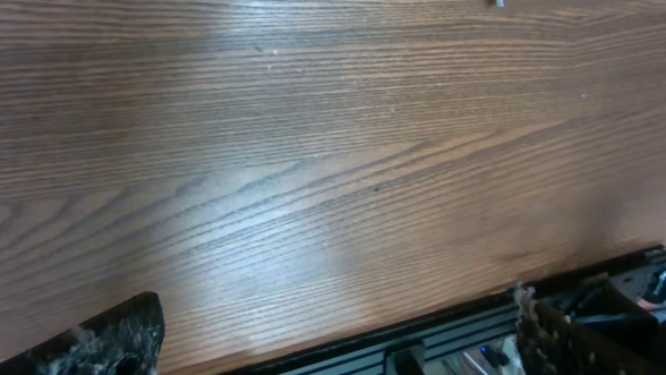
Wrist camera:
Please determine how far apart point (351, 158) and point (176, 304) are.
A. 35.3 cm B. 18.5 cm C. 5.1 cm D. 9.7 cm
B.
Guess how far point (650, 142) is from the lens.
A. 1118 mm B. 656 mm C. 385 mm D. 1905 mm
C.
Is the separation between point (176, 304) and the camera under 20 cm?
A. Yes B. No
B.
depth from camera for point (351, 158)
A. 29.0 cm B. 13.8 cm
A.
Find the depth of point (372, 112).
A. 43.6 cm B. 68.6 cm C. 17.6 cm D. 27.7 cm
D.
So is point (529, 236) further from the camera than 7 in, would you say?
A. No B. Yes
B.
